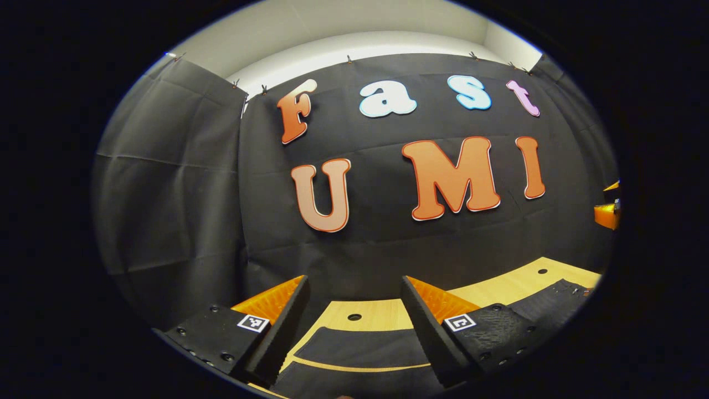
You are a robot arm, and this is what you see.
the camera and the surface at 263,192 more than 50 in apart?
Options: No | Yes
No
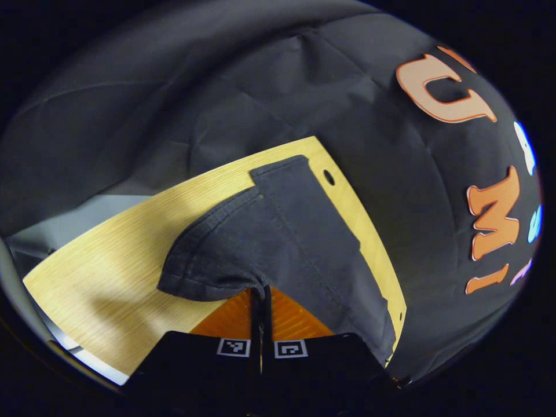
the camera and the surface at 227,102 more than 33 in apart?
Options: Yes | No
No
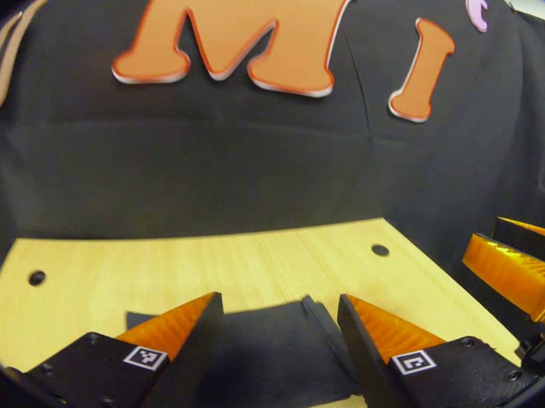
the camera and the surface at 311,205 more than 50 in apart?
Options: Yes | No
No
